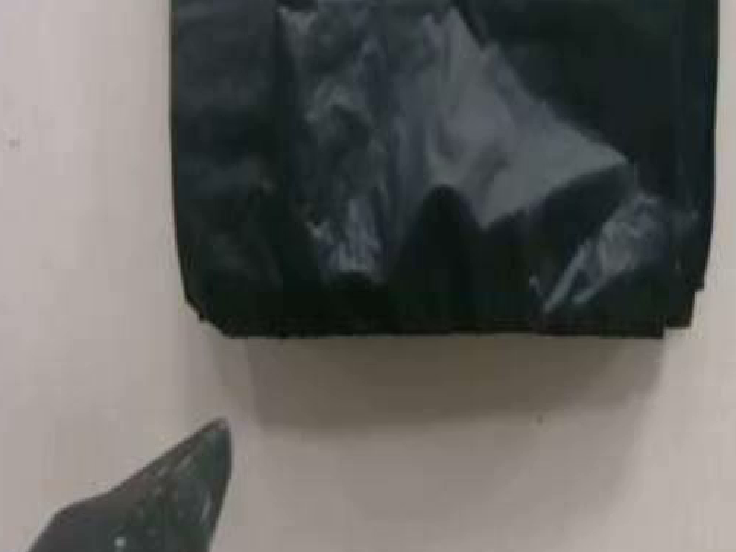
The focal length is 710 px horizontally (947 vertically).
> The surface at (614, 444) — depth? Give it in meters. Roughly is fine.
That's 0.46 meters.
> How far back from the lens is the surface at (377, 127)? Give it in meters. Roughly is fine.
Its depth is about 0.39 meters.
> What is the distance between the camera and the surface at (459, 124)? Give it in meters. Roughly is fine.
Its depth is about 0.39 meters.
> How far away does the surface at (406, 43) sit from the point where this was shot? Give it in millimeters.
Depth: 390 millimeters.
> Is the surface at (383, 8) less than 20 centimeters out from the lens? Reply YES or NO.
NO
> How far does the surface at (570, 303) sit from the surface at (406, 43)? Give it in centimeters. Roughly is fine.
About 14 centimeters.
